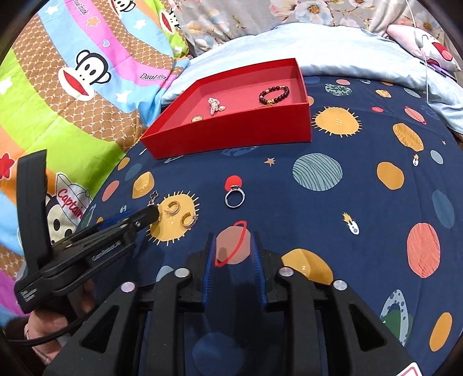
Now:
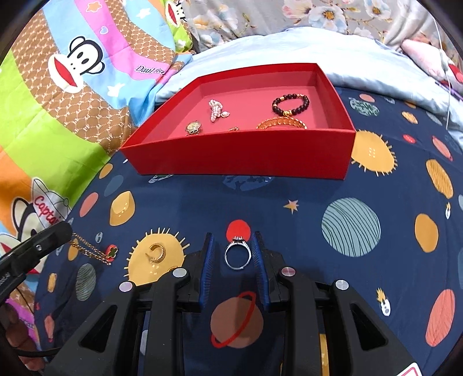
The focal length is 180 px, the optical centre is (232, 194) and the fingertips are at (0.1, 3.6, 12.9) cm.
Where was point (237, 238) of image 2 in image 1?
[234, 186]
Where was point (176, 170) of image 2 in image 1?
[185, 151]
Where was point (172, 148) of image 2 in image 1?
[182, 132]
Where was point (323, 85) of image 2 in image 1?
[299, 76]
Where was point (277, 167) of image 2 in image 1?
[260, 139]
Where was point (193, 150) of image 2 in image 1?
[198, 132]
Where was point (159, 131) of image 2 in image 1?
[169, 125]
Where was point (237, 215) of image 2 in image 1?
[232, 173]
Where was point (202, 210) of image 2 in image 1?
[207, 173]
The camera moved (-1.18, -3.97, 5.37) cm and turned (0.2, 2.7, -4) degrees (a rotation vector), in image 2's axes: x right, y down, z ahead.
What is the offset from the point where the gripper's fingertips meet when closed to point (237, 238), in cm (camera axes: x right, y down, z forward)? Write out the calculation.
Same point in image 1: (234, 186)
Lens distortion: small
Corrected for the turn = (234, 186) rotated by (-0.2, -2.7, 4) degrees = (226, 186)
Parallax in y = 186 - 238 = -52 px
Pixels from centre = 186 - 194 = -8 px
Depth = (focal length · move down - pixels from centre · move ahead) / parallax = (180 · (-3.97) - (-8) · 5.37) / (-52) = (-714.6 - (-42.96)) / (-52) = -671.64 / (-52) = 12.9 cm
Right of the camera = (x - centre x) · depth / focal length = (237 - 232) · 12.9 / 180 = 0.4 cm
Down from the camera = (y - centre y) · depth / focal length = (238 - 194) · 12.9 / 180 = 3.2 cm
Offset = (right, down, depth) - fingertips = (0.4, 3.2, 12.9) - (0.1, 3.6, 12.9) = (0.3, -0.4, 0.0) cm
Between the fingers? yes
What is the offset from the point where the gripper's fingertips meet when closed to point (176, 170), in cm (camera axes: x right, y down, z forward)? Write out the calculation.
Same point in image 1: (185, 151)
Lens distortion: too large to triangulate
Depth ≈ 18.6 cm
Right of the camera ≈ -6.1 cm
Down from the camera ≈ -2.6 cm
Offset = (right, down, depth) - fingertips = (-6.1, -2.6, 18.6) - (0.1, 3.6, 12.9) = (-6.2, -6.2, 5.7) cm
Between the fingers? no
